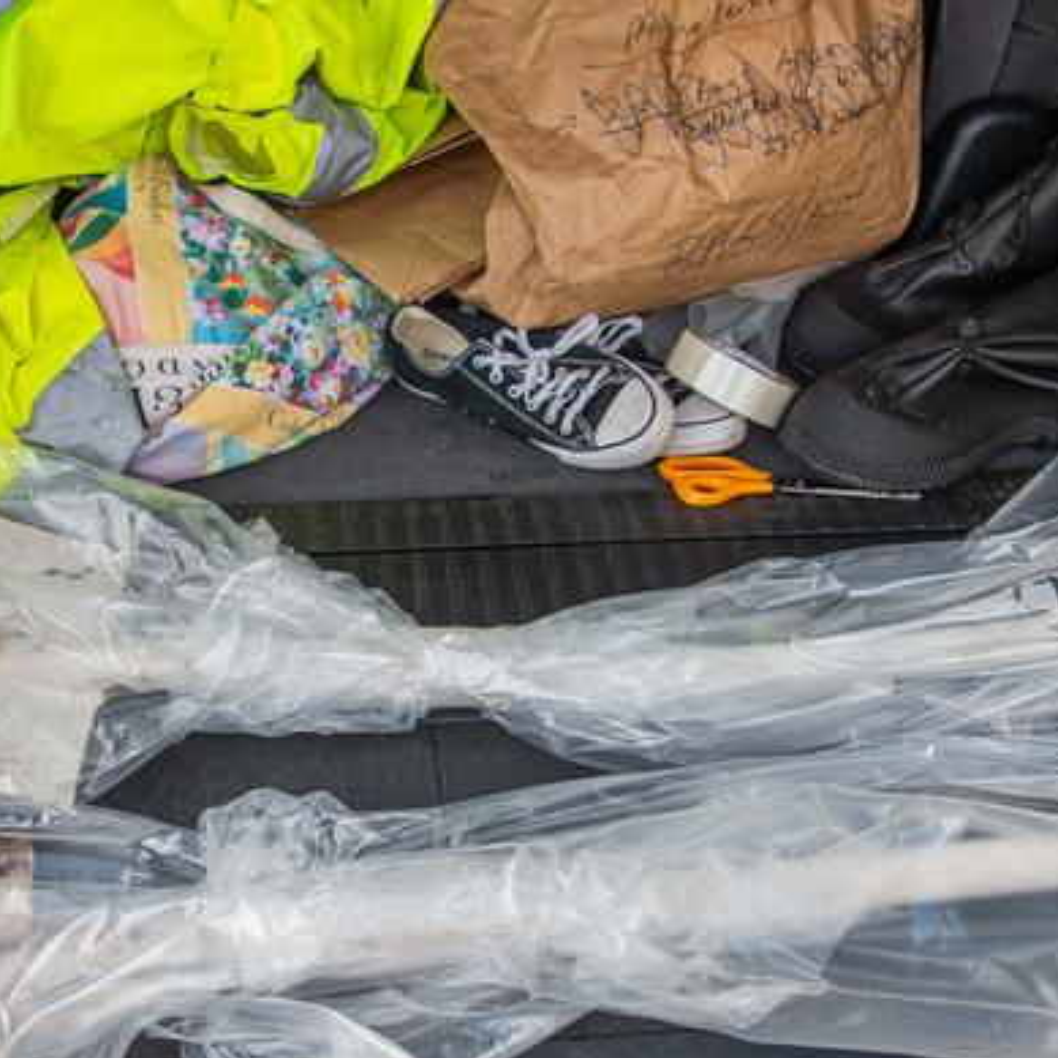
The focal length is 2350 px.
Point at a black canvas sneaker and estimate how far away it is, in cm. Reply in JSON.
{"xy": [537, 390], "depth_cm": 193.7}
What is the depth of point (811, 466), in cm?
193.3
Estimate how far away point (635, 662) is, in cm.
172.8
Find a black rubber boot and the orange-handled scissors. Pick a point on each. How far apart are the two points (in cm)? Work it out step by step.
Black rubber boot: at (1021, 218), depth ≈ 192.8 cm
Orange-handled scissors: at (743, 482), depth ≈ 191.6 cm
Gap in the image plane ≈ 31.6 cm
Depth gap = 192.8 − 191.6 = 1.2 cm
Straight-line distance = √(gap in the image plane² + depth gap²) = √(31.6² + 1.2²) = 31.6 cm
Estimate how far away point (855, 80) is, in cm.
185.5
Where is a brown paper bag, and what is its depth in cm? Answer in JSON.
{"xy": [417, 224], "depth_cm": 199.7}
